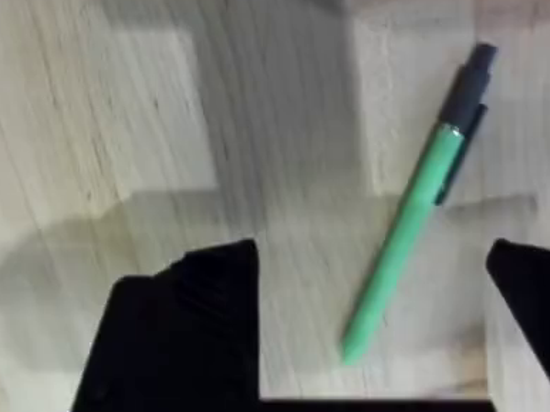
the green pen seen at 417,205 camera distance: 21.4cm
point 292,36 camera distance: 19.3cm
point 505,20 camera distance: 20.2cm
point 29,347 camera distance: 22.1cm
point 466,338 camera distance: 25.0cm
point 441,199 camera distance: 21.7cm
